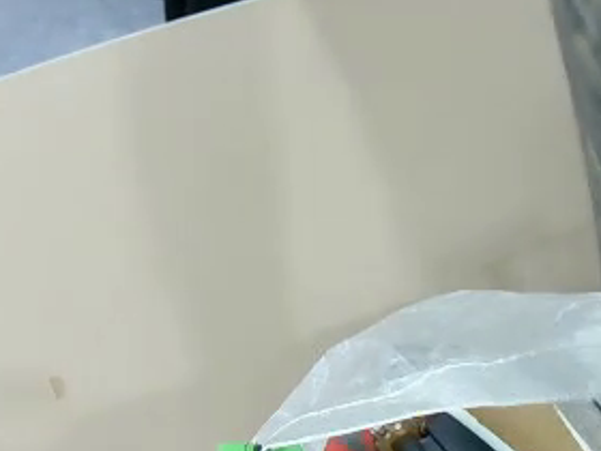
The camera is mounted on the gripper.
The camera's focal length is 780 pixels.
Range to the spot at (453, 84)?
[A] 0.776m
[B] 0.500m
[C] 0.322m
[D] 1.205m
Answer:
B
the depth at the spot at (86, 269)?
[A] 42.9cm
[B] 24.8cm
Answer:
A
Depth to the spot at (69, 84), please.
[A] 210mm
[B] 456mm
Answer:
B
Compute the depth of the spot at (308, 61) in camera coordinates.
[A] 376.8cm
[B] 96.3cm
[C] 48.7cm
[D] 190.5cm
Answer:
C
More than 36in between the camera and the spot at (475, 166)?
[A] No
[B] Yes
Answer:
A
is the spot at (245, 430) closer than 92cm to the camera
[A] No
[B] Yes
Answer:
B
